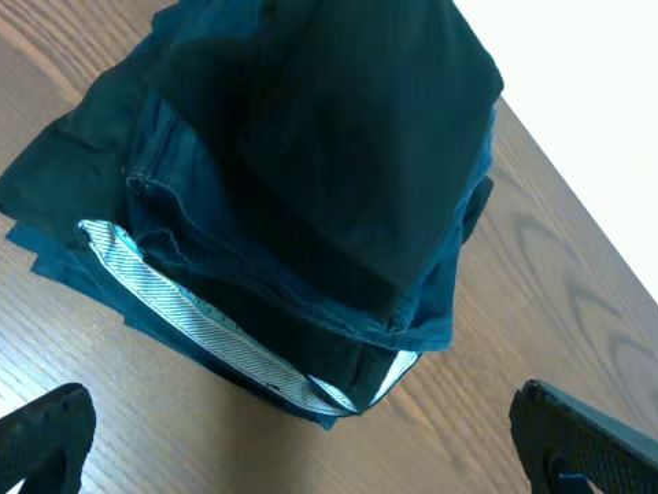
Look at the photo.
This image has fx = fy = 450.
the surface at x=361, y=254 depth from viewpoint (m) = 0.281
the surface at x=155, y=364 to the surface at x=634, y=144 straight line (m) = 0.499
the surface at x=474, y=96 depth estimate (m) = 0.298
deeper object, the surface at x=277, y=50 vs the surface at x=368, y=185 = surface at x=368, y=185
